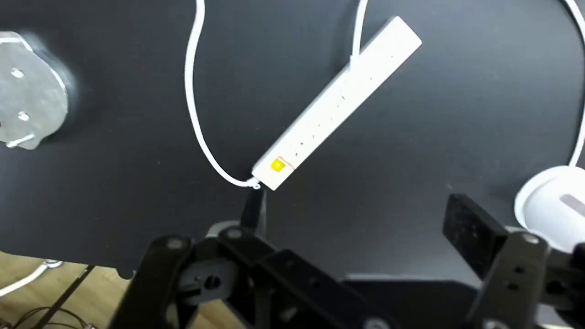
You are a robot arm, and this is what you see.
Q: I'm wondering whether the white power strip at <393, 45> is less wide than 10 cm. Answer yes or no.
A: Yes
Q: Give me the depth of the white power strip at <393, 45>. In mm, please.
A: 476 mm
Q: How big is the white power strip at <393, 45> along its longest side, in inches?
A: 12.8 in
